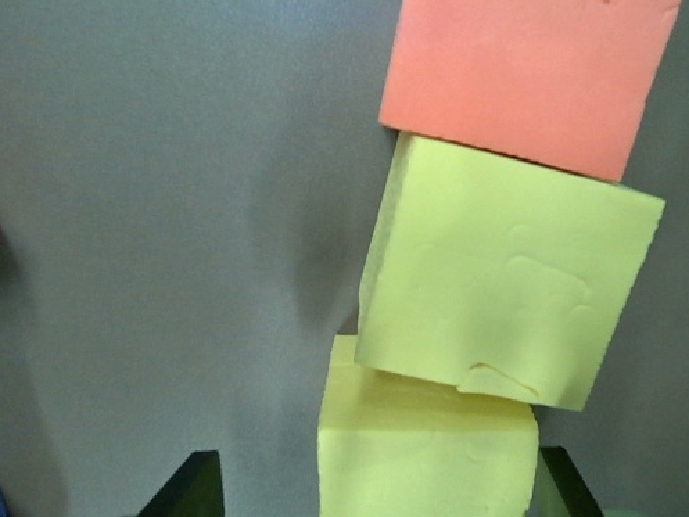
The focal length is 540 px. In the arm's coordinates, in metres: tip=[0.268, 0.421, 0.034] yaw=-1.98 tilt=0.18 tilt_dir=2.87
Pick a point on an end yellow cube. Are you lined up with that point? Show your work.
End yellow cube: at (429, 495)
Where the gripper would land: (380, 456)
Gap right in the image: about 0.014 m
Gap up in the image: about 0.004 m
Image right, in the arm's axes = (cos(yaw), sin(yaw)) = (cos(-1.98), sin(-1.98)) = (-0.398, -0.917)
Image up, in the arm's axes = (-sin(yaw), cos(yaw)) = (0.917, -0.398)
Move = gap right * image right + gap up * image up = 0.014 * (-0.398, -0.917) + 0.004 * (0.917, -0.398) = (-0.002, -0.014) m
Goal = tip + move = (0.268, 0.421) + (-0.002, -0.014) = (0.266, 0.407) m
Distance to move = sqrt((-0.002)^2 + (-0.014)^2) = 0.014 m
Lined up (within 0.02 m)? 0.014 < 0.02, so yes
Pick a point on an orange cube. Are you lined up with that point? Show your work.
Orange cube: at (538, 45)
Where the gripper would land: (380, 456)
Gap right in the image: about 0.038 m
Gap up in the image: about 0.116 m
Image right, in the arm's axes = (cos(yaw), sin(yaw)) = (cos(-1.98), sin(-1.98)) = (-0.398, -0.917)
Image up, in the arm's axes = (-sin(yaw), cos(yaw)) = (0.917, -0.398)
Move = gap right * image right + gap up * image up = 0.038 * (-0.398, -0.917) + 0.116 * (0.917, -0.398) = (0.091, -0.081) m
Goal = tip + move = (0.268, 0.421) + (0.091, -0.081) = (0.359, 0.340) m
Distance to move = sqrt(0.091^2 + (-0.081)^2) = 0.122 m
Lined up (within 0.02 m)? 0.122 >= 0.02, so no
